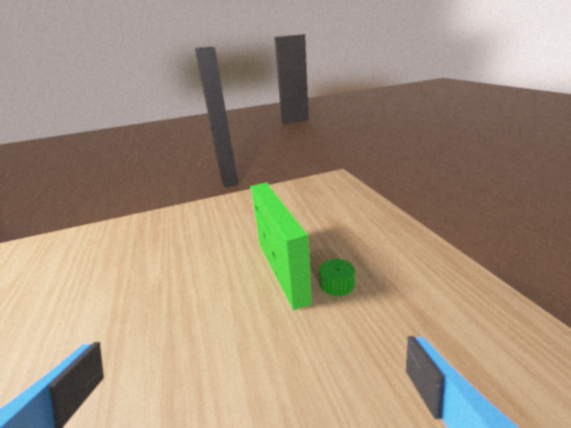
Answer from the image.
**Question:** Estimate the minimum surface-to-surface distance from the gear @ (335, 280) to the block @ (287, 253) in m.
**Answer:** 0.019

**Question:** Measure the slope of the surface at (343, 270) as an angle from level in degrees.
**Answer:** 1

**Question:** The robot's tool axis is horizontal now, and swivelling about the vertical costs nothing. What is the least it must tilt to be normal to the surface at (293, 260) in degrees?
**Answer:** 0

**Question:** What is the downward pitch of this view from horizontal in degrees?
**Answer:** 30

